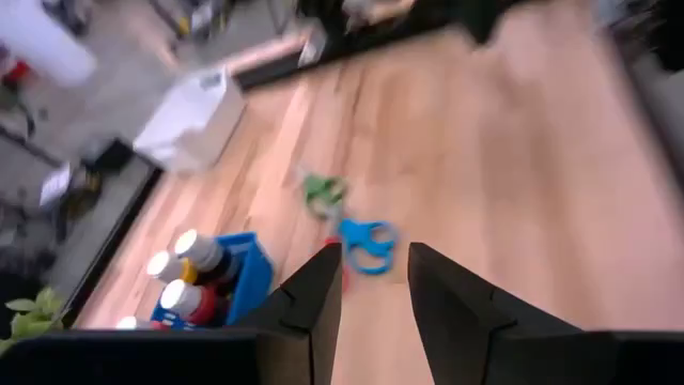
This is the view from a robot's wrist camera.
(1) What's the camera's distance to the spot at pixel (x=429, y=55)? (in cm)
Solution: 53.4 centimeters
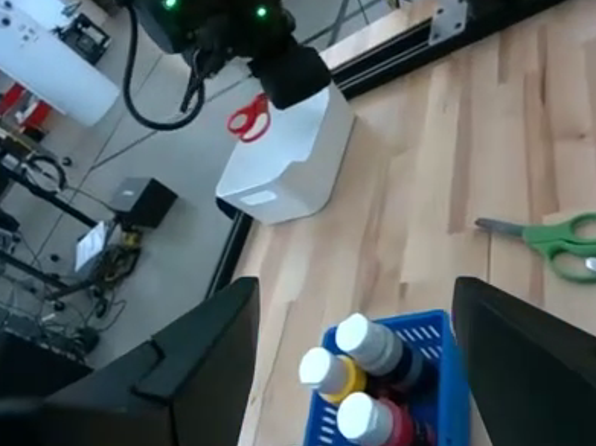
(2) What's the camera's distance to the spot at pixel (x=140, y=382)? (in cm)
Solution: 6.2 centimeters
